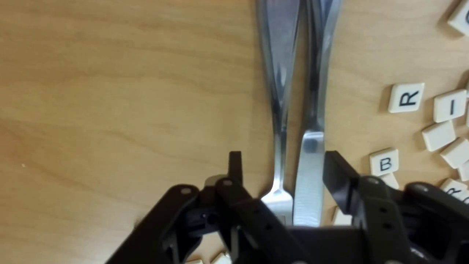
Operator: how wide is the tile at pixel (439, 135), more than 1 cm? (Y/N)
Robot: Y
